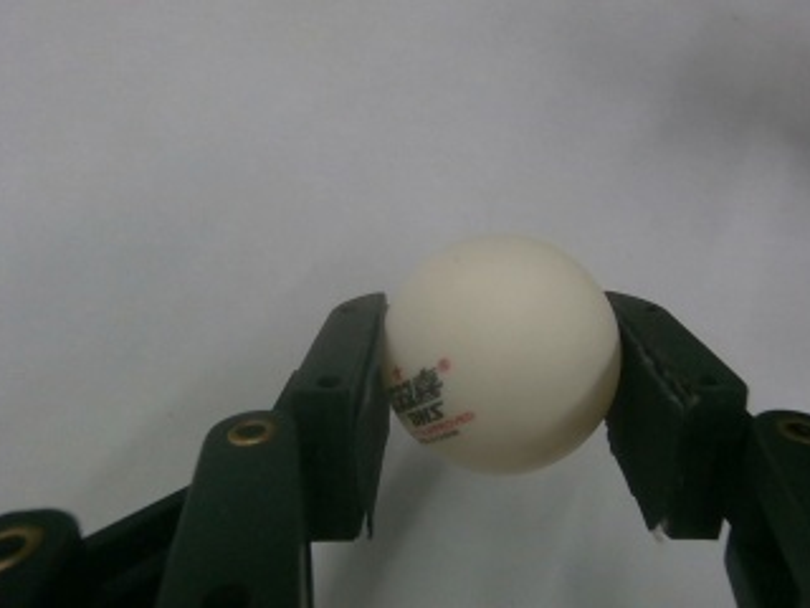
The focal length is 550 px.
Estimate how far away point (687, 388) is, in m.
0.06
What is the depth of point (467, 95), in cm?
21.8
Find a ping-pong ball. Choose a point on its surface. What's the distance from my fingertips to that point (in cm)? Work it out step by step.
Where the fingertips would meet: pixel (487, 340), depth ≈ 11.4 cm
Ping-pong ball: pixel (502, 333), depth ≈ 7.0 cm
Ahead = object depth - fingertip depth = 7.0 - 11.4 = -4.4 cm
Right of the fingertips ≈ -0.2 cm
Down from the fingertips ≈ -0.4 cm
Distance = √(ahead² + right² + down²) = √((-4.4)² + (-0.2)² + (-0.4)²) = 4.4 cm
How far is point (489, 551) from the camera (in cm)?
12.9
